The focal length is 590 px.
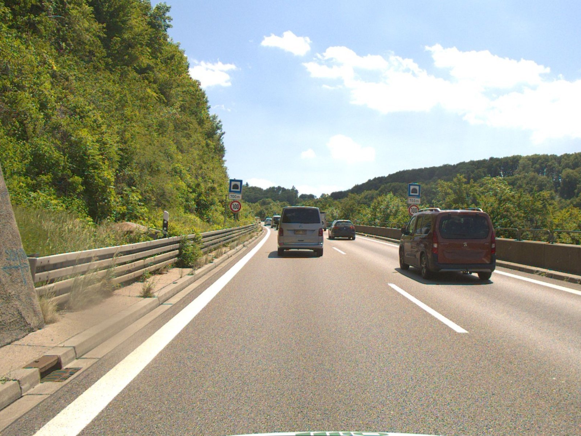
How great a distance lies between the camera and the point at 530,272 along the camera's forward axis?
17041 mm

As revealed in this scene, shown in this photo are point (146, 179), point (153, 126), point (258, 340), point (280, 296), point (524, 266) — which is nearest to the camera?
point (258, 340)

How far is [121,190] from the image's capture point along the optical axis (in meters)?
22.2

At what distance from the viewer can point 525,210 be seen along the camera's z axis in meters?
40.1

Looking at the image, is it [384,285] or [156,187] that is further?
[156,187]

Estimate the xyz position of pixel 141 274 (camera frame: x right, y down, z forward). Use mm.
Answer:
(-3086, 1118, 12239)

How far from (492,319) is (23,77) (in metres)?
14.7

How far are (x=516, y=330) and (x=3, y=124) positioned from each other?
13.3 metres

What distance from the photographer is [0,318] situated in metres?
6.31

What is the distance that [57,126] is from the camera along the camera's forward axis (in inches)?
668

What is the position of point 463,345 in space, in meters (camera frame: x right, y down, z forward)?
(2.11, 1.47, 7.07)

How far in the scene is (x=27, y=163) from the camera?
44.5 ft

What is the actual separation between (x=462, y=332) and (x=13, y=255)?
18.7ft

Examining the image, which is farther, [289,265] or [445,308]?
[289,265]

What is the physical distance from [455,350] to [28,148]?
12.1 metres

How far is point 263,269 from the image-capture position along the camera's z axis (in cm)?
1728

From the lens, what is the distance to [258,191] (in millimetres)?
38359

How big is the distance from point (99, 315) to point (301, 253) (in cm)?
1684

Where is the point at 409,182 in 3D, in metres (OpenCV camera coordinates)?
(7.90, -2.26, 38.64)

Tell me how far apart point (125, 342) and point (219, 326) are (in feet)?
5.17

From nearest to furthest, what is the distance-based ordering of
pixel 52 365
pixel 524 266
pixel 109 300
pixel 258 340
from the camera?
pixel 52 365 < pixel 258 340 < pixel 109 300 < pixel 524 266

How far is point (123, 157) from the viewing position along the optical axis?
23323mm

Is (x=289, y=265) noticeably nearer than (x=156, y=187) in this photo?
Yes
